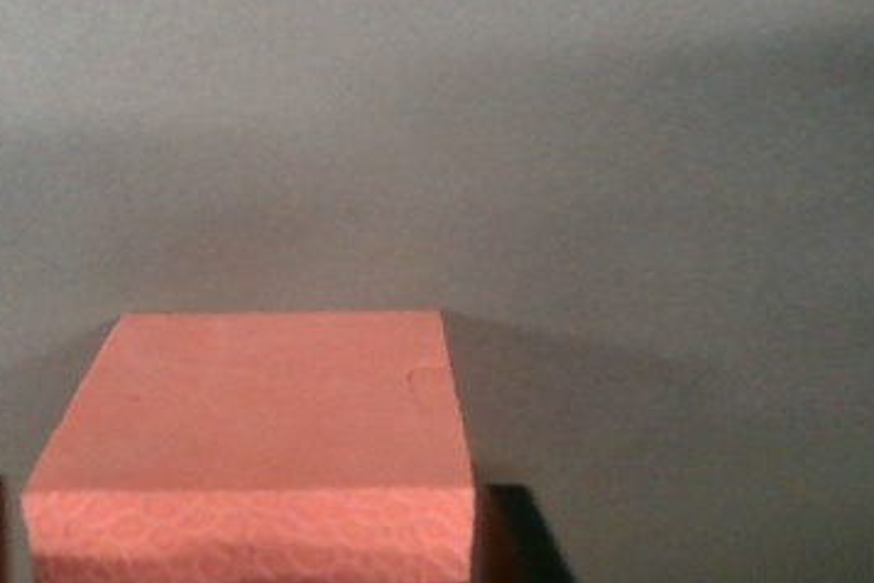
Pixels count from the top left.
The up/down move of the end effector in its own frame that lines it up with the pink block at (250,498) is 2.7 centimeters up.
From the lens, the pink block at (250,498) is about 11.7 centimeters away.
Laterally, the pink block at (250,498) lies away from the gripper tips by 0.4 centimeters right.
